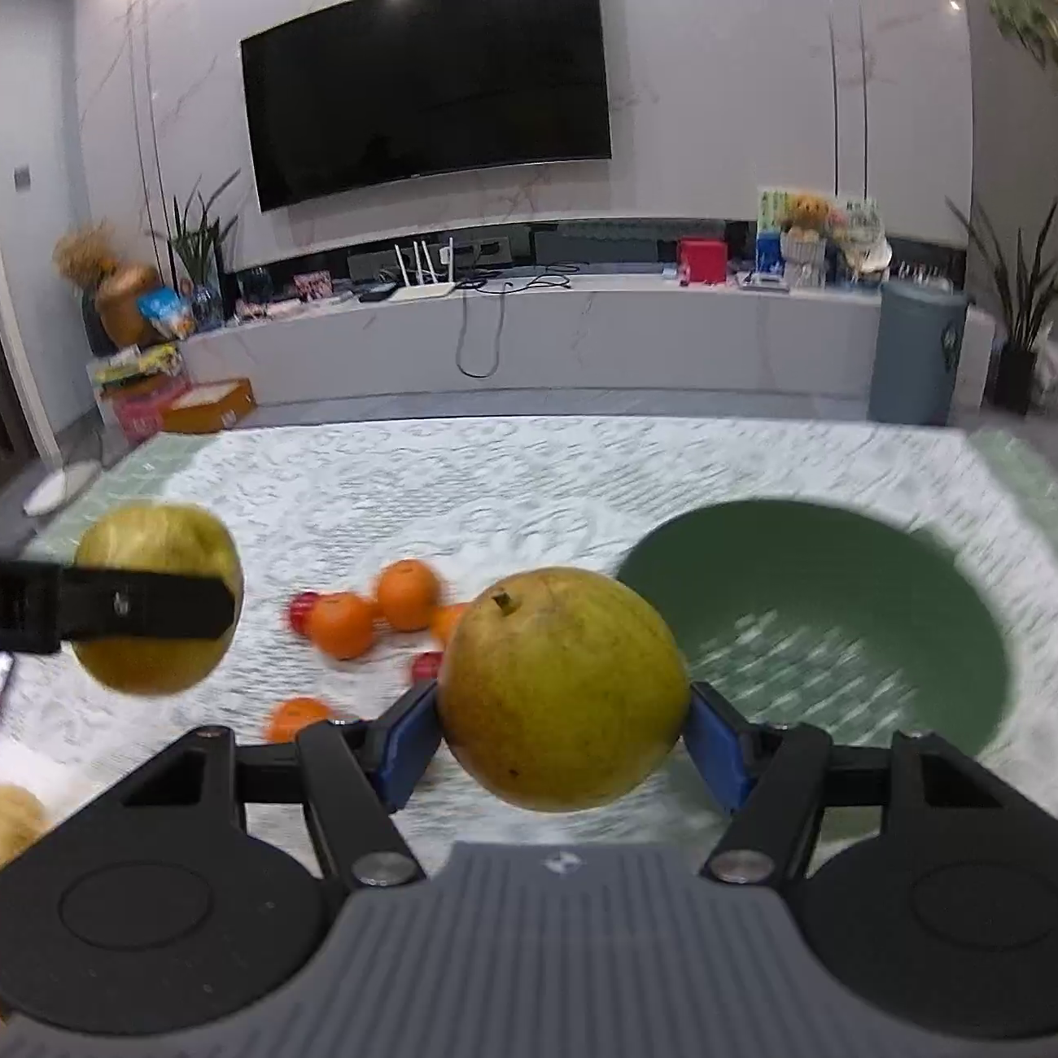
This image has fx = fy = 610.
(1) From where this photo was taken, how far away is the yellowish pear, in m?
Solution: about 0.112 m
(2) How far apart are the yellowish pear @ (x=564, y=692) and the green colander @ (x=859, y=570) in real space, point to point, in m?
Solution: about 0.274 m
(3) Not the length, the width: how wide is the yellowish pear, in m?
Solution: about 0.052 m
(4) How far does the camera sit from the green colander, in m?
Solution: about 0.326 m
